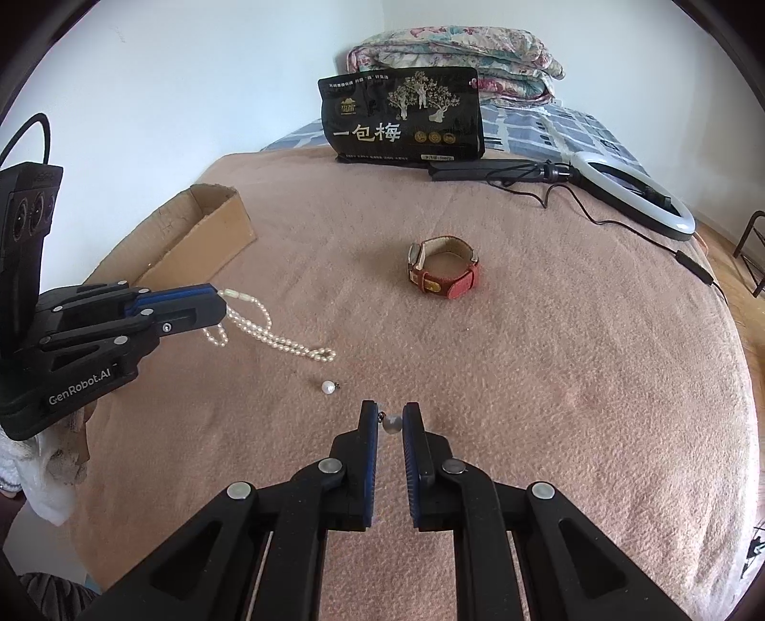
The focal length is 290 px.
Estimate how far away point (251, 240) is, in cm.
30.5
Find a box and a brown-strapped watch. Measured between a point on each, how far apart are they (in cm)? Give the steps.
Box: at (203, 227), depth: about 23.6 cm
Brown-strapped watch: at (442, 263), depth: about 24.2 cm
Difference across the image: about 23.2 cm
Depth difference = 24.2 - 23.6 = 0.6 cm
Straight-line distance = sqrt(difference across the image^2 + depth difference^2) = sqrt(23.2^2 + 0.6^2) = 23.2 cm
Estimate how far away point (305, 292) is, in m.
0.244
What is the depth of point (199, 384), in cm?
19.9
